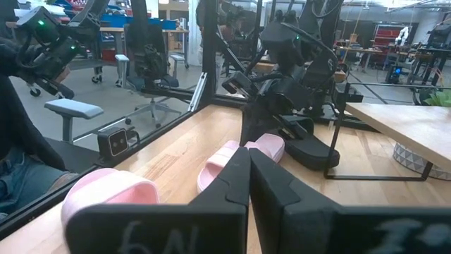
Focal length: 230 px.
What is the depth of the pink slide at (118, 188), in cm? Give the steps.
Physical size ≈ 10.4 cm
Edges: (62, 202), (149, 181)
Size in the image = √((149 - 62)² + (202 - 181)²) = 89 px
Depth = focal length × physical size / size in the image = 230 × 10.4 / 89 = 26.9 cm
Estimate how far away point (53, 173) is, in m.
0.650
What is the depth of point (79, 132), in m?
2.246
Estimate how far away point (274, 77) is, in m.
0.410
